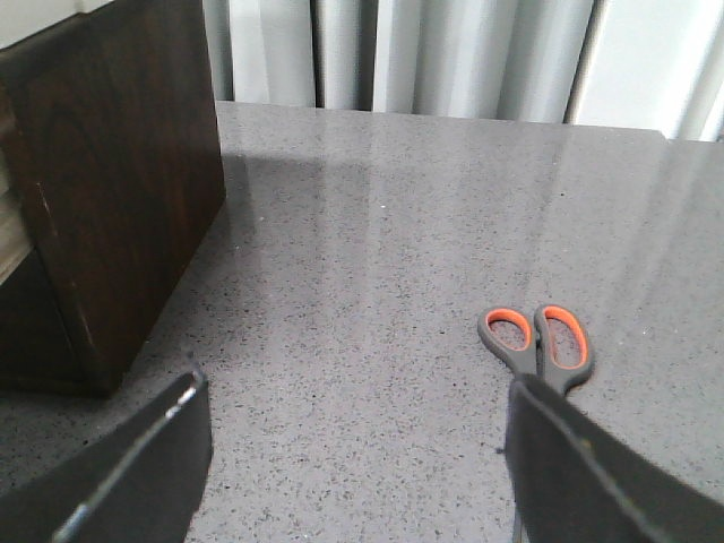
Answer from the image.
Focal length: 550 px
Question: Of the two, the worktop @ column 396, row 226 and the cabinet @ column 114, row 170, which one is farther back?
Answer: the worktop

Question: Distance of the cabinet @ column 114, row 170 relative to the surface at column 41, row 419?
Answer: 15.5cm

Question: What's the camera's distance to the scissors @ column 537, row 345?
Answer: 39.7cm

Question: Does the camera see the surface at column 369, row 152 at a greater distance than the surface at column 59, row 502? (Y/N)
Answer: Y

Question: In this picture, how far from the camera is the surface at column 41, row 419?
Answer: 33.4cm

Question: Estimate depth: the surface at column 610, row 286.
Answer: 45.9cm

